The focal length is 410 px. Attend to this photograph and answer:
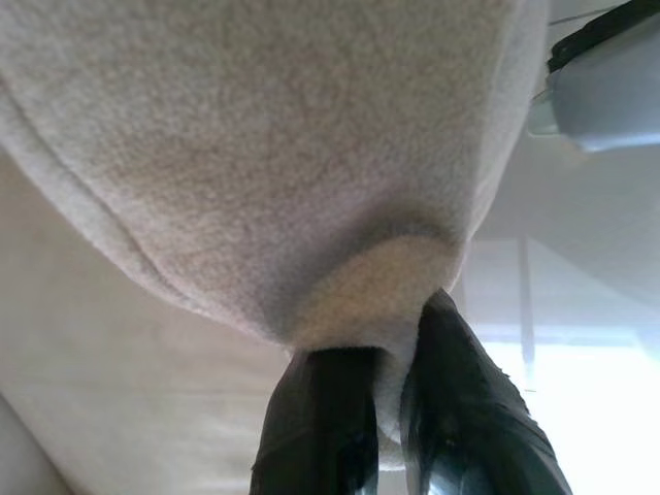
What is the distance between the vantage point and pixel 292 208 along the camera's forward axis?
5.6 cm

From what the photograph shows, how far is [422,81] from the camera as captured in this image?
54 millimetres

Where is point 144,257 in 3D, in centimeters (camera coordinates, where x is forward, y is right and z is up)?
(6.0, -2.7, -0.1)

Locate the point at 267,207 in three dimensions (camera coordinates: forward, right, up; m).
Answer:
(0.056, -0.008, 0.006)

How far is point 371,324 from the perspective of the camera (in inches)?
2.40

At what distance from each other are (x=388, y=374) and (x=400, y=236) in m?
0.022

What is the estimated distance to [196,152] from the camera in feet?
0.175

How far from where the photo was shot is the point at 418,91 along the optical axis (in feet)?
0.178

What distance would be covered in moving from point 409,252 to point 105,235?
0.147 feet

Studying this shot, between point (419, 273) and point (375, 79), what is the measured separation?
2.8cm

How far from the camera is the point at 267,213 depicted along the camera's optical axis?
5.6cm

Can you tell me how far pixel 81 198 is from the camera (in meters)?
0.058

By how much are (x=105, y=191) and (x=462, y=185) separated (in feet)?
0.169

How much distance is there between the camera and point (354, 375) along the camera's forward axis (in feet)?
0.193

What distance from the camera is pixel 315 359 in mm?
61

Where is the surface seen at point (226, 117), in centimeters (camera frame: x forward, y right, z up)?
(5.2, -1.3, 1.7)

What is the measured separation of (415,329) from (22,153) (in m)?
0.063
